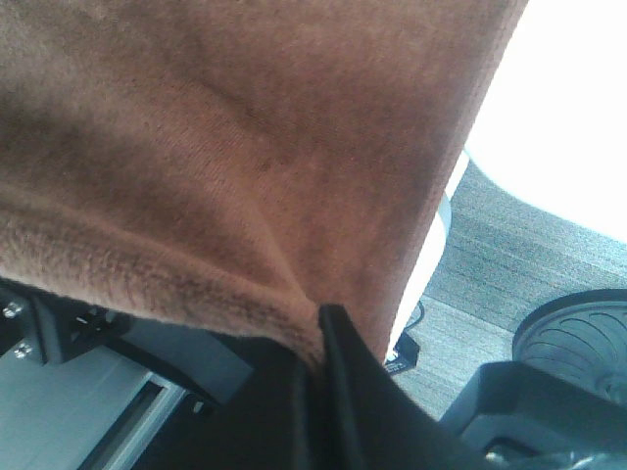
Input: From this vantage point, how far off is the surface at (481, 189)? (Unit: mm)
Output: 905 millimetres, roughly.
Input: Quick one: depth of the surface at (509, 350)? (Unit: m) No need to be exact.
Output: Maybe 1.11 metres.
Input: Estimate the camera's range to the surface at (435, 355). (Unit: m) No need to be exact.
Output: It's roughly 1.21 metres from the lens.
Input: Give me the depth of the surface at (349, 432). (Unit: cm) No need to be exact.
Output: Somewhere near 7 centimetres.
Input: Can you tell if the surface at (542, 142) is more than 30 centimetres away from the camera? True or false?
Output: false
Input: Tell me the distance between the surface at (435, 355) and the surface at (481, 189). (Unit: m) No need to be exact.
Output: Around 0.50 metres, point to point.
